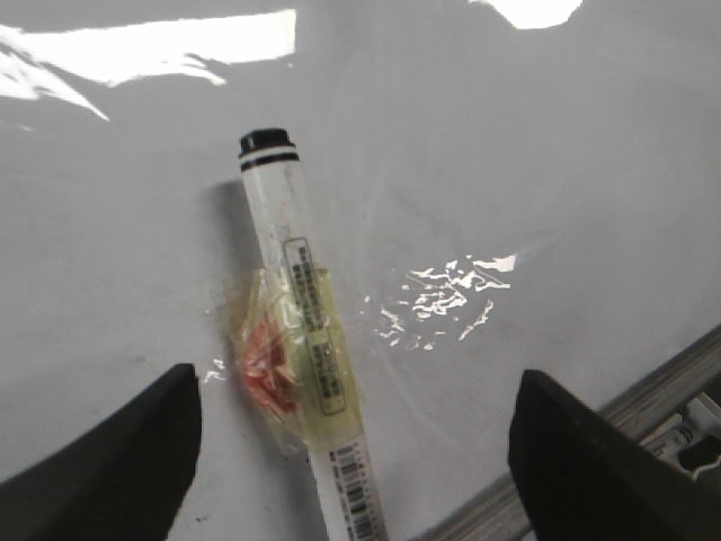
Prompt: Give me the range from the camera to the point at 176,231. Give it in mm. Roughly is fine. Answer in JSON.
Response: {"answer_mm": 144}

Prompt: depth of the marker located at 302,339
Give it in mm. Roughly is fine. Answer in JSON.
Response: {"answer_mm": 134}

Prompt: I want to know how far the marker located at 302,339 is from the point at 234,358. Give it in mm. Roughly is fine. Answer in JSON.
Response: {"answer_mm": 24}

